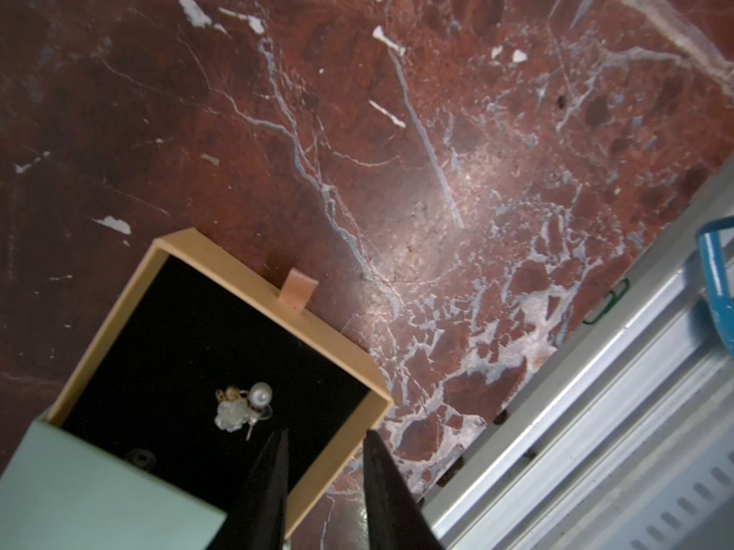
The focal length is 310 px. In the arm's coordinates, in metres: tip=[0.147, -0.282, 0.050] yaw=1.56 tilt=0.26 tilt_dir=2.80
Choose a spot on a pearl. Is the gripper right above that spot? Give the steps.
Pearl: at (261, 394)
Going straight down, the gripper lands at: (320, 401)
Offset right in the image ~ -0.021 m
Offset up in the image ~ 0.007 m
Image right, in the arm's axes = (cos(yaw), sin(yaw)) = (cos(1.56), sin(1.56)) = (0.011, 1.000)
Image up, in the arm's axes = (-sin(yaw), cos(yaw)) = (-1.000, 0.011)
Move = offset right * image right + offset up * image up = -0.021 * (0.011, 1.000) + 0.007 * (-1.000, 0.011) = (-0.007, -0.021) m
Target = tip + move = (0.147, -0.282) + (-0.007, -0.021) = (0.140, -0.303) m
Distance to move = sqrt((-0.007)**2 + (-0.021)**2) = 0.022 m
Lined up (within 0.02 m)? 0.022 >= 0.02, so no
